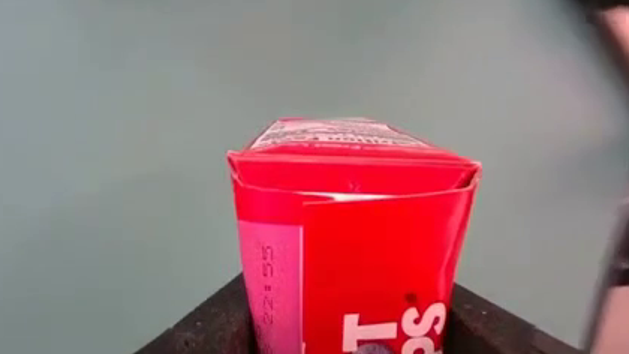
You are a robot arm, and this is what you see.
### Has point (309, 129) got more than 63 mm of space between it and the camera? Return a boolean.
True

### the depth at point (557, 323)?
437 mm

### Give me the range from the camera to point (478, 284).
392 mm

### What's the camera depth reading for point (468, 312)?
80 mm

### Estimate the distance between the camera and point (14, 302).
213 mm

### Does point (11, 276) lie beyond 90 mm of the camera? Return a boolean.
True

